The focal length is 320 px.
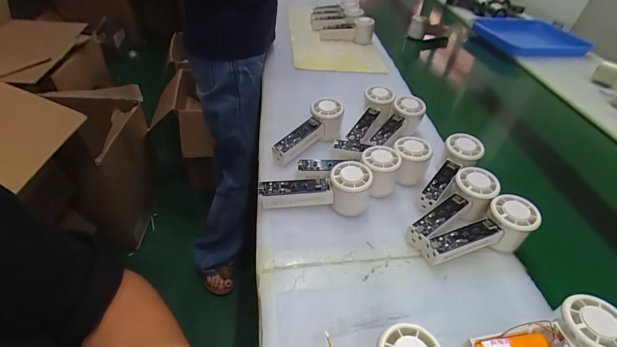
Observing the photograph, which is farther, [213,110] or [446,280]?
[213,110]

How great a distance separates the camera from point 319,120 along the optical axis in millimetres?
546

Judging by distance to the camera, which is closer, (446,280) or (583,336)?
(583,336)

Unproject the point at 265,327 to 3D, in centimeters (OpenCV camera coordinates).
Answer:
(-4.5, 16.3, 34.3)

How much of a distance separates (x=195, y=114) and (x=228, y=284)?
605mm

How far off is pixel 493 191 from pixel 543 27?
1.16m

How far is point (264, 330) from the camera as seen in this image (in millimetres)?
341

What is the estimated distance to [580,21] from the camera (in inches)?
61.35

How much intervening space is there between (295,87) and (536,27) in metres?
1.03

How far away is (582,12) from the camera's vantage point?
152.8 cm

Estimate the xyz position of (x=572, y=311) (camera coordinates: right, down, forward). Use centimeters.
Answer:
(26.5, 13.8, 32.5)

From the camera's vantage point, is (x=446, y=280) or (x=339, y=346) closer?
(x=339, y=346)

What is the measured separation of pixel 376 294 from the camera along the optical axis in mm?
380

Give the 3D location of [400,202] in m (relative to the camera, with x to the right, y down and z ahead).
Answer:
(0.140, 0.044, 0.494)

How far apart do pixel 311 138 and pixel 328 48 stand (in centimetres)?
48.9

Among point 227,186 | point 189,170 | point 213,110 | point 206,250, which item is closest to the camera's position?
point 213,110

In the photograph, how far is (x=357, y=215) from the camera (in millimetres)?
462

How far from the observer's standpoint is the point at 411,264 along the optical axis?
413 millimetres

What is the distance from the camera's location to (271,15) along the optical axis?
0.69 m

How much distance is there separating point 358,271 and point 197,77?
62.5 cm

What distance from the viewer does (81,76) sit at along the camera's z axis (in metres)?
1.39

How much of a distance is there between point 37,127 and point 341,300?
0.78 metres

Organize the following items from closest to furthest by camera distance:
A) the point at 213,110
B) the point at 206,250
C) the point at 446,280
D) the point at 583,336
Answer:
the point at 583,336 < the point at 446,280 < the point at 213,110 < the point at 206,250
